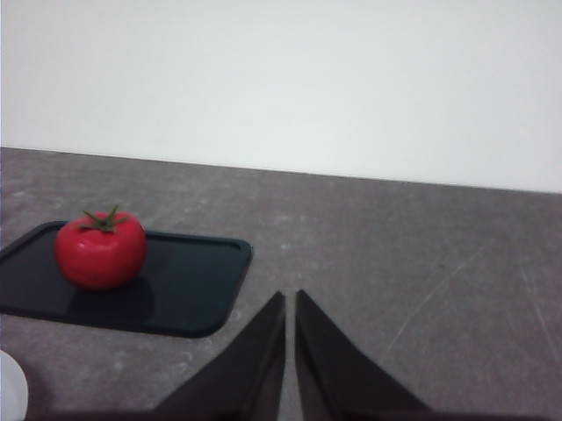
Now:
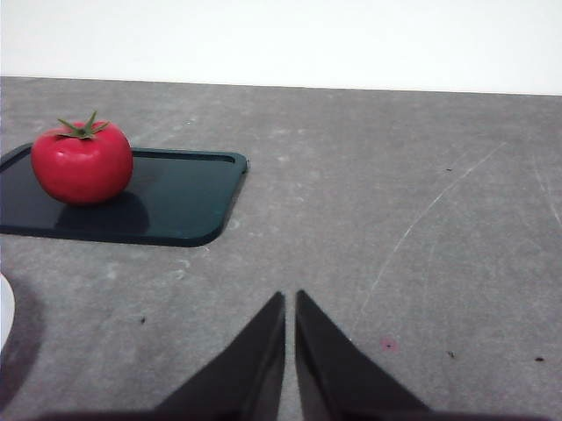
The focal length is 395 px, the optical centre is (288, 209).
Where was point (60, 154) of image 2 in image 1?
[81, 245]
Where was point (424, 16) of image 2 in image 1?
[418, 118]
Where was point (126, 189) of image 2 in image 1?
[138, 275]
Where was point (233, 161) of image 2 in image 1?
[238, 249]
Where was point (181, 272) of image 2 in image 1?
[184, 365]
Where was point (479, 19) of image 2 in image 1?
[467, 123]
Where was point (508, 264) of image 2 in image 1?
[495, 370]
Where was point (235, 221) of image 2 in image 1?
[238, 312]
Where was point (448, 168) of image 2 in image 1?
[440, 264]
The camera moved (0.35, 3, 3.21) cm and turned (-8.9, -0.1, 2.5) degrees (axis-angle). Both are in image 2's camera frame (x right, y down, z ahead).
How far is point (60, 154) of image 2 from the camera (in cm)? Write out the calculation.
In image 1: (81, 245)
Lens distortion: small
Corrected for the turn = (81, 245) rotated by (8.9, 0.1, -2.5) degrees = (83, 192)
Parallax in y = 192 - 154 = 38 px
Pixels from centre = 192 - 209 = -17 px
Depth = (focal length * move down - pixels from centre * move ahead) / parallax = (395 * 3 - (-17) * 3.21) / 38 = (1185 - (-54.57)) / 38 = 1239.57 / 38 = 32.6 cm
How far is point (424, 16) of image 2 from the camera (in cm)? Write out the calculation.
In image 1: (418, 118)
Lens distortion: small
Corrected for the turn = (418, 118) rotated by (8.9, 0.1, -2.5) degrees = (420, 44)
Parallax in y = 44 - 16 = 28 px
Pixels from centre = 44 - 209 = -165 px
Depth = (focal length * move down - pixels from centre * move ahead) / parallax = (395 * 3 - (-165) * 3.21) / 28 = (1185 - (-529.65)) / 28 = 1714.65 / 28 = 61.2 cm
